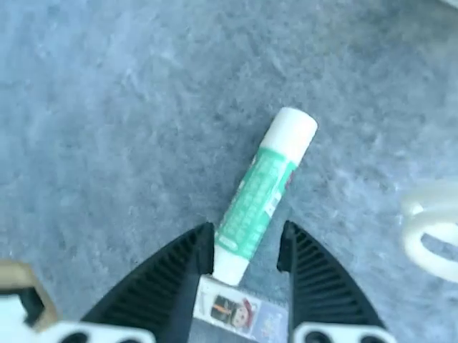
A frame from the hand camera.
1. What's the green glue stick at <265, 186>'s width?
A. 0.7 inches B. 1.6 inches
A. 0.7 inches
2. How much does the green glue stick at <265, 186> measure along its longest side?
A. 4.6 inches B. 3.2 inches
B. 3.2 inches
